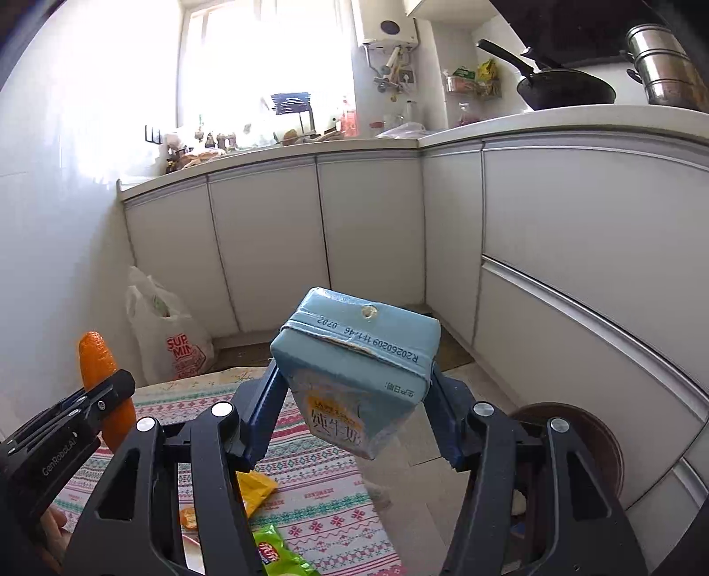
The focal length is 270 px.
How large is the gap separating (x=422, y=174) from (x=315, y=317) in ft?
3.395

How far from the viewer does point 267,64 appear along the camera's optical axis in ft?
3.858

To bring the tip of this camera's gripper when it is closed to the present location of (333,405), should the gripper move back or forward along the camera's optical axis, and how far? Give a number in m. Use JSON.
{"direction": "back", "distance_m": 0.034}

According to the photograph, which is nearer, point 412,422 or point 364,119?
point 412,422

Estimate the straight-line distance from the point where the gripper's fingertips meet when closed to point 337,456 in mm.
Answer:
317

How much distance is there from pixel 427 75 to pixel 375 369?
5.522ft

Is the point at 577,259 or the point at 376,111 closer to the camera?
the point at 577,259

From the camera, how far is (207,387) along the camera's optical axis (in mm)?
520

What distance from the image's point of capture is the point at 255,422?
75mm

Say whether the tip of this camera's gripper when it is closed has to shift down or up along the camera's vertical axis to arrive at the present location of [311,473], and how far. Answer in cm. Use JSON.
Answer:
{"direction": "down", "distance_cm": 22.9}

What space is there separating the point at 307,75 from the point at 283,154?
2.931ft

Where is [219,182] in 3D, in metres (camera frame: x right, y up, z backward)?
(-0.485, 0.385, -0.844)

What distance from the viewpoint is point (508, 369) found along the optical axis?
65.8 centimetres

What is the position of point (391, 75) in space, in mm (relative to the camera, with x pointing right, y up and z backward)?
(210, 1225, -1204)

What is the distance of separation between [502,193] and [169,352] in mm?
1147

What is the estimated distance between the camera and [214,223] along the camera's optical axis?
0.892 m

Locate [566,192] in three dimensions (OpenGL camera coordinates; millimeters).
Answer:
(407, 185, -381)

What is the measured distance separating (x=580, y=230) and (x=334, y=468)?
1.912 feet

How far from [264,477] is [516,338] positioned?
644 millimetres

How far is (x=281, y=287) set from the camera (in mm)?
1037

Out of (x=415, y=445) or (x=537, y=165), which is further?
(x=415, y=445)

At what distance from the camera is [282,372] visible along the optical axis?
0.315 feet

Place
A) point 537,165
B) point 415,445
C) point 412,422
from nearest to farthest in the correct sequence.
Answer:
point 537,165, point 415,445, point 412,422

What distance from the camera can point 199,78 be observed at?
1116 millimetres

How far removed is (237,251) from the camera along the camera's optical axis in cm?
94.9

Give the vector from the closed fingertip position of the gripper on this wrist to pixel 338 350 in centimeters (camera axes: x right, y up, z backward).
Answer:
(-0.6, 1.7, 4.5)

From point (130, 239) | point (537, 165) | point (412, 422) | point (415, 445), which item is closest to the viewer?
point (537, 165)
